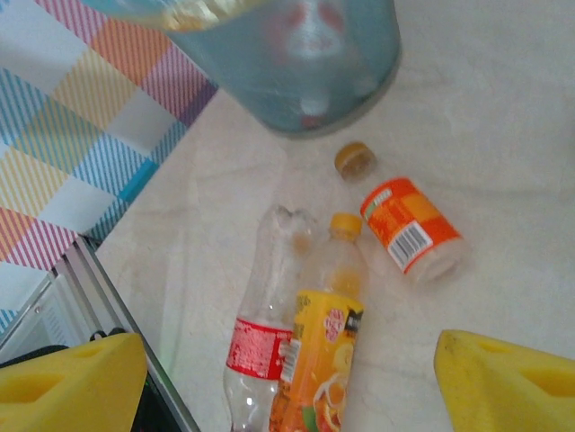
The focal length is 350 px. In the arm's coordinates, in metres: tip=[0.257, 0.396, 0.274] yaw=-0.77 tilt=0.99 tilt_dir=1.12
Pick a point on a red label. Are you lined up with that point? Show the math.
Red label: pixel (256, 346)
Where the gripper would land if it went straight down: (418, 378)
Error right in the picture ≈ -0.128 m
Error up in the picture ≈ 0.027 m
Picture right, in the arm's axes = (cos(yaw), sin(yaw)) = (cos(-0.77), sin(-0.77)) = (0.718, -0.696)
Picture up, in the arm's axes = (-sin(yaw), cos(yaw)) = (0.696, 0.718)
Move = error right × picture right + error up × picture up = -0.128 × (0.718, -0.696) + 0.027 × (0.696, 0.718) = (-0.073, 0.108) m
New position = tip + move = (0.257, 0.396) + (-0.073, 0.108) = (0.184, 0.504) m
Length of the move = √((-0.073)² + 0.108²) = 0.130 m
Lined up (within 0.02 m)? 0.130 ≥ 0.02, so no
